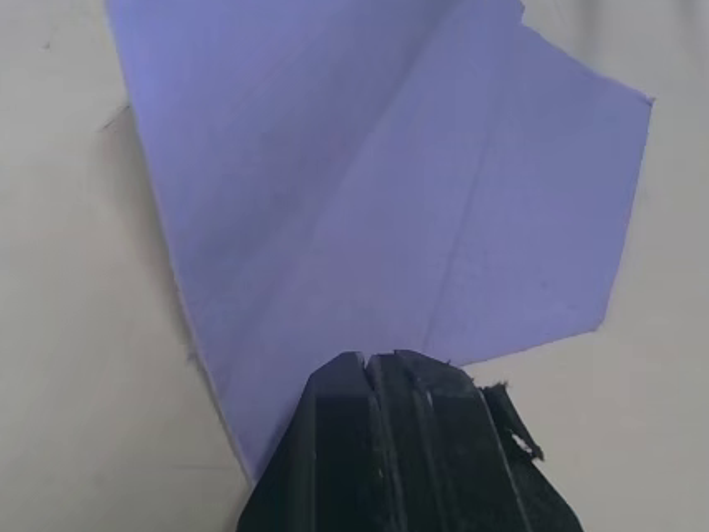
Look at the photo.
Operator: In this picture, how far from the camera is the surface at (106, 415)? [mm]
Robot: It's about 88mm away.
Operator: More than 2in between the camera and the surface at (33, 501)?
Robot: yes
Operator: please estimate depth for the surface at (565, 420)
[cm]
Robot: It's roughly 10.0cm from the lens.
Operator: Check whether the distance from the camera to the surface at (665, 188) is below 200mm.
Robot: yes
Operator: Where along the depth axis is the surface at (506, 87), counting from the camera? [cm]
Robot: 14.0cm, roughly.
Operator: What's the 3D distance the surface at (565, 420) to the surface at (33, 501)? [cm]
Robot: Estimated: 7.7cm.
